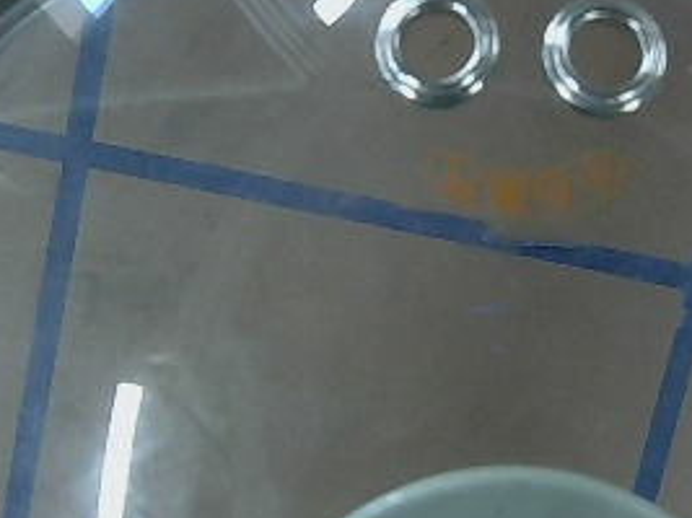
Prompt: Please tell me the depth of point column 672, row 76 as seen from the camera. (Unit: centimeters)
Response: approx. 23.7 cm

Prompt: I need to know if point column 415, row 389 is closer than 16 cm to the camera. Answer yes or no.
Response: no

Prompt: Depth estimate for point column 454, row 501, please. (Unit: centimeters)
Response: approx. 14.8 cm

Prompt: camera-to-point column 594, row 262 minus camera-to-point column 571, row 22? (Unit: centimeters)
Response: approx. 18.4 cm

